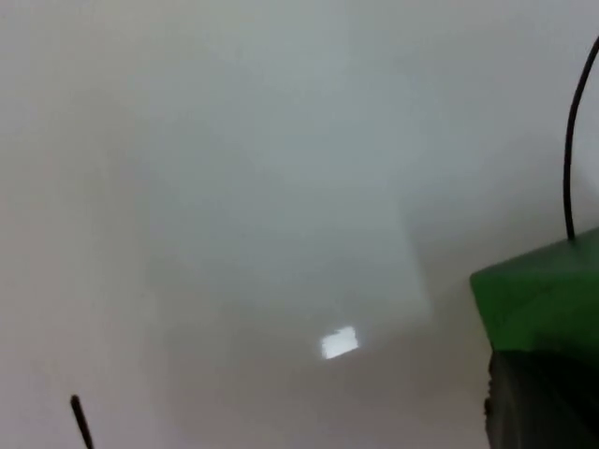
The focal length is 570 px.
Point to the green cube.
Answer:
[543,295]

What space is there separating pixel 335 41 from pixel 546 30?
64mm

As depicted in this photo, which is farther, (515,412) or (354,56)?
(354,56)

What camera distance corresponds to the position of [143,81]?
0.466ft

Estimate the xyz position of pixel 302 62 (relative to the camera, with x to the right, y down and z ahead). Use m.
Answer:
(0.000, -0.045, 0.152)

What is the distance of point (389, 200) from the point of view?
15.2 centimetres

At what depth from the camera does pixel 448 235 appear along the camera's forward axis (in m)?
0.15

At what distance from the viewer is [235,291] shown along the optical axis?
0.460ft

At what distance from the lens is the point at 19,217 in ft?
0.43

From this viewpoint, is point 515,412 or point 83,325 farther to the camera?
point 83,325

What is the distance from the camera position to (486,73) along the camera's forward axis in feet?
0.53

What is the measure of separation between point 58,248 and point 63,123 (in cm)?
3.0

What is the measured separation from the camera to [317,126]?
0.15 meters

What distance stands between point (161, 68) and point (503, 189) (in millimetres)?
96

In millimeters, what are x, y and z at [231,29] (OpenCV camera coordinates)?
(-18, -53, 149)

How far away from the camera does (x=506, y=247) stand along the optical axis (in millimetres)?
157

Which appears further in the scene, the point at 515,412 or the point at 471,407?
the point at 471,407

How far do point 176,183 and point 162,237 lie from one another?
14mm
